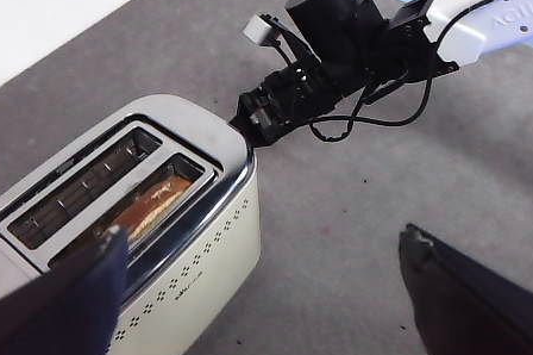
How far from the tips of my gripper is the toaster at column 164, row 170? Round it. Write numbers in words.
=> Thirty-five centimetres.
